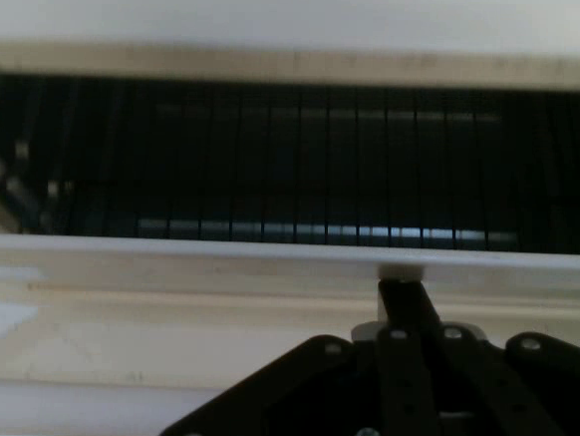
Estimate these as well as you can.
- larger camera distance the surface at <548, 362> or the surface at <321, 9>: surface at <321, 9>
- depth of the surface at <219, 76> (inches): 8
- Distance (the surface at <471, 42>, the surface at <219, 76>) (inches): 3
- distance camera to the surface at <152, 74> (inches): 8
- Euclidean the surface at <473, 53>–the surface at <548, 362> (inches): 4
